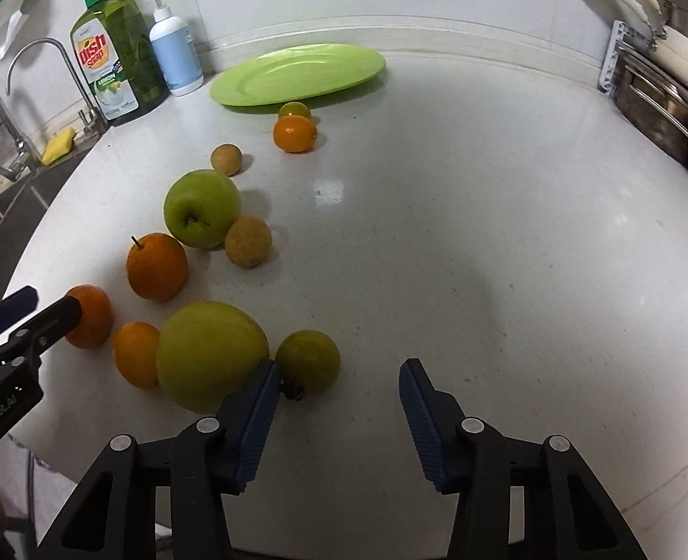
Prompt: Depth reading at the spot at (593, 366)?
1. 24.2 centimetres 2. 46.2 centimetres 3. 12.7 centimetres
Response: 3.

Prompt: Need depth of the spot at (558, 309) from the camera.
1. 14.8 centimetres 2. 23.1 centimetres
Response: 1.

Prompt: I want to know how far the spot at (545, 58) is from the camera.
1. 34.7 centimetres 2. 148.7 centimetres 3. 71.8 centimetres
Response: 1.

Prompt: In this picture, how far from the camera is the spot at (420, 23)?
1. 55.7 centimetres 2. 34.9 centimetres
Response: 2.

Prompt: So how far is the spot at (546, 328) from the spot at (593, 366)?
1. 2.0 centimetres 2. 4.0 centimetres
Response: 2.

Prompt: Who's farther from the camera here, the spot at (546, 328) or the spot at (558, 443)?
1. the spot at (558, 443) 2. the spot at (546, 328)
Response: 2.

